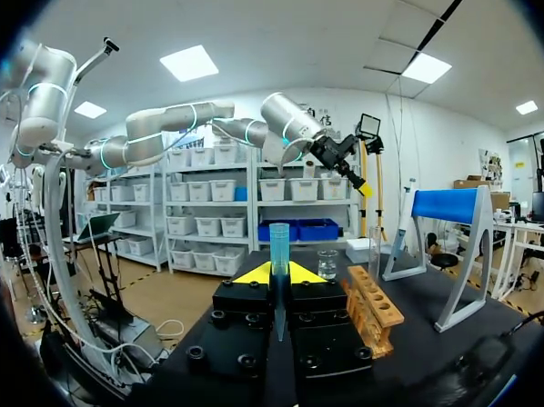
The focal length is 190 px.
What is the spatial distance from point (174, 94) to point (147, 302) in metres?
2.879

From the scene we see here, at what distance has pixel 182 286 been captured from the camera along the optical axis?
6.188 ft

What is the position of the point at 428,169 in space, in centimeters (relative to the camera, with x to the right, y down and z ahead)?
(249.1, -51.5, 226.6)

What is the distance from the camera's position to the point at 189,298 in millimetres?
1662

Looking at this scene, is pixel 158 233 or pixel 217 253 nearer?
pixel 217 253

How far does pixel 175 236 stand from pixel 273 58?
2.465 metres

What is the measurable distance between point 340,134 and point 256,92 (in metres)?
1.405

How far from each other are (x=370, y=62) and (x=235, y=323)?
266.2 centimetres

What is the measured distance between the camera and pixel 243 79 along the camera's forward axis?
2.235m

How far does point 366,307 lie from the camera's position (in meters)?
0.283

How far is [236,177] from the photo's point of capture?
8.269 ft

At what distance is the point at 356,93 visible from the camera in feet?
7.726

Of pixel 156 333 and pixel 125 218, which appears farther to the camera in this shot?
pixel 125 218

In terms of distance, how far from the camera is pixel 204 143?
2.649 m

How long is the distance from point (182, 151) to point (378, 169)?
2.404 metres

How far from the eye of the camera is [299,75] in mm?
2149

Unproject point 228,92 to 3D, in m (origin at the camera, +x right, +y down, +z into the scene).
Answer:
(-0.685, -1.698, 2.543)

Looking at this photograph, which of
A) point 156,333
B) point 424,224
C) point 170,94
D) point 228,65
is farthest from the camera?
point 170,94

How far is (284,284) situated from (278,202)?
191.8 centimetres

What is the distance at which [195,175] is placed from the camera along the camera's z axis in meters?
2.618

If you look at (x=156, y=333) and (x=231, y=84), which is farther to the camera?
(x=231, y=84)

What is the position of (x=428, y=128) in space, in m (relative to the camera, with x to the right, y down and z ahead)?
(2.602, -1.231, 2.233)

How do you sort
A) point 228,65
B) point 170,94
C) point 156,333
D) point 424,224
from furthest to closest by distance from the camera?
point 170,94, point 424,224, point 228,65, point 156,333
